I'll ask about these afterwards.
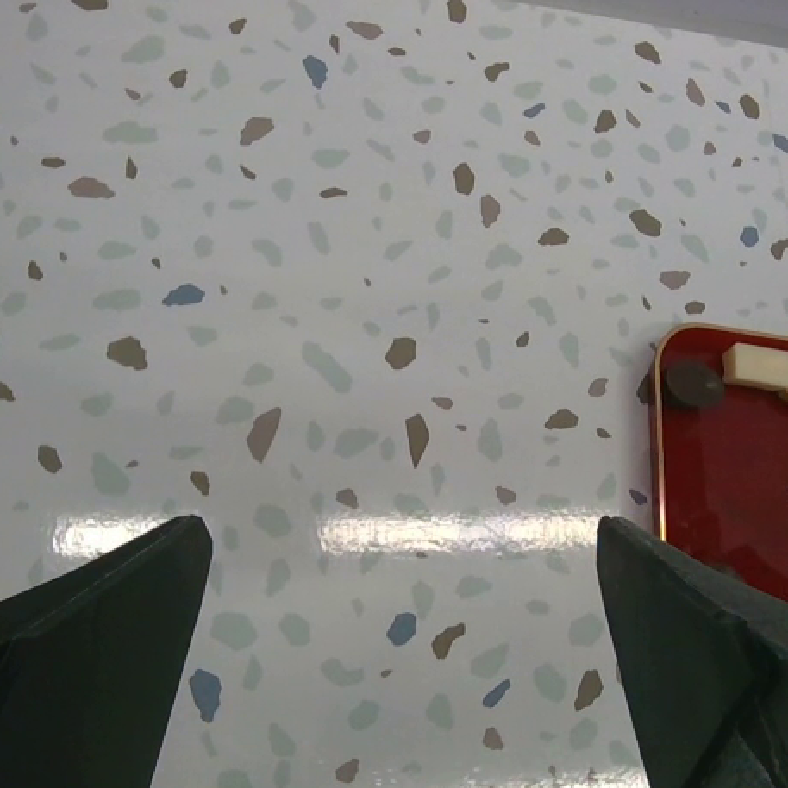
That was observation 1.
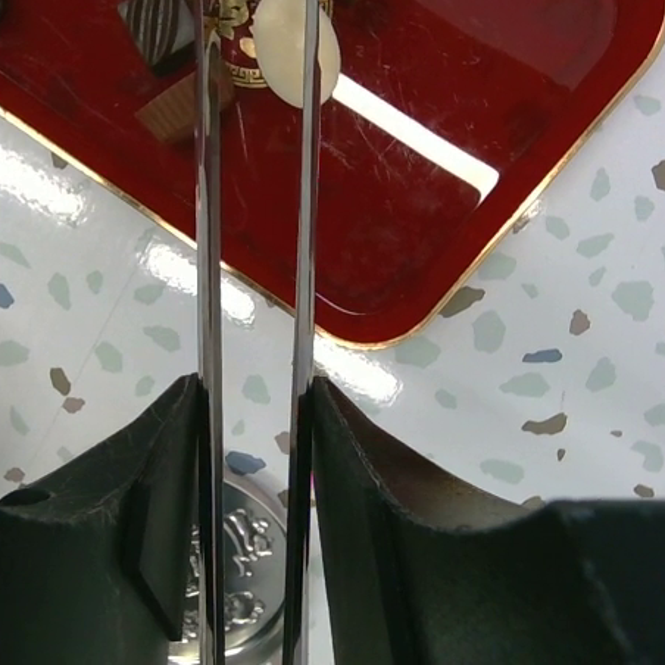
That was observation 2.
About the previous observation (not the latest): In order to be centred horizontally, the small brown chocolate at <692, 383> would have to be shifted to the left.
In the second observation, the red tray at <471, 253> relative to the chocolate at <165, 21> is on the right.
